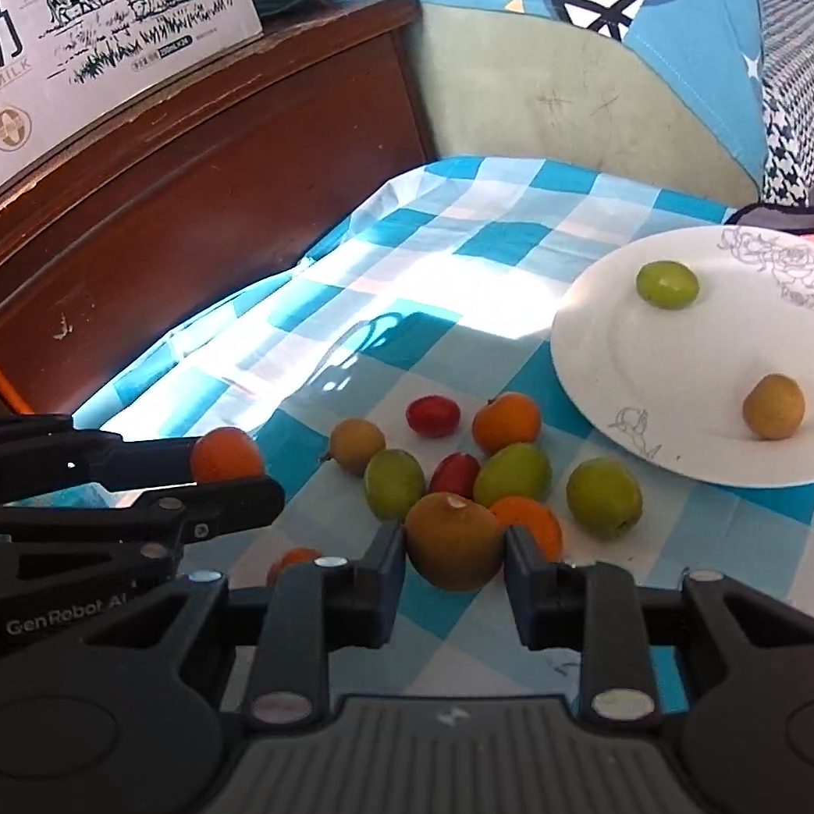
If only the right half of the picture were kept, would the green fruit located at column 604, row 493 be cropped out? No.
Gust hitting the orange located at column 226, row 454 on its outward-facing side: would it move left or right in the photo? Right.
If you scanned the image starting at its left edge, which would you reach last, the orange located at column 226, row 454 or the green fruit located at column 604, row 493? The green fruit.
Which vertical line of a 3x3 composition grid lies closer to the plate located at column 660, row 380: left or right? Right.
